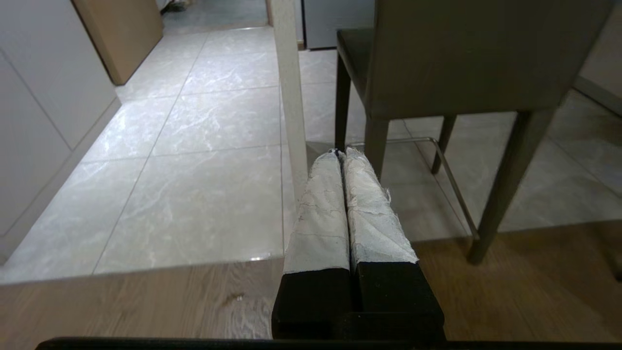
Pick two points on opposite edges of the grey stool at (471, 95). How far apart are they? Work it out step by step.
True span ≈ 56.0 cm
Opposite edges: (343, 29), (544, 133)
Apparent span = √((544 - 343)² + (133 - 29)²) = 226 px
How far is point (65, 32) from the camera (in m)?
1.448
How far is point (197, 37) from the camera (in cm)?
267.5
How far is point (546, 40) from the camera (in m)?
0.513
